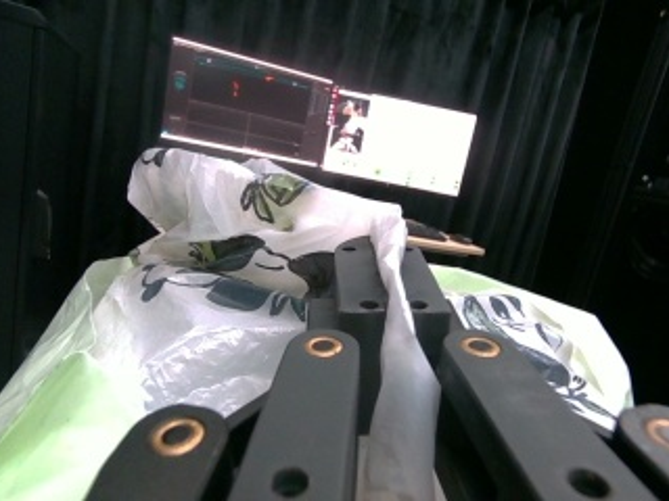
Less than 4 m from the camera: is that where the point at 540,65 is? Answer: Yes
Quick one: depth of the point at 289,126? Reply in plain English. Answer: Around 1.74 m.
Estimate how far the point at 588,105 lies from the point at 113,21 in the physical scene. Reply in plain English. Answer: I'd say 1.66 m.
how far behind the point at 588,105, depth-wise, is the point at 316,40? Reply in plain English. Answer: Around 0.60 m, I think.
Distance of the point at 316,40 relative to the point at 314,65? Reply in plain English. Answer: About 0.10 m.
